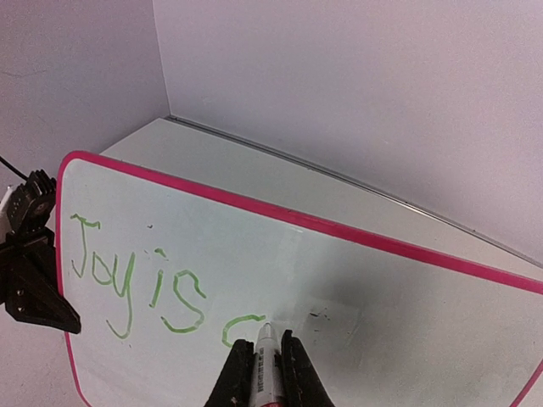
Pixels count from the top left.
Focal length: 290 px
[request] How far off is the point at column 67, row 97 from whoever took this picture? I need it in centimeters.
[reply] Roughly 54.2 cm.
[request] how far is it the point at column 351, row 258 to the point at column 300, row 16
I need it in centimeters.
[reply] Roughly 47.4 cm.
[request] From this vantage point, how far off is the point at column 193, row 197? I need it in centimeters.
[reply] Roughly 15.2 cm.
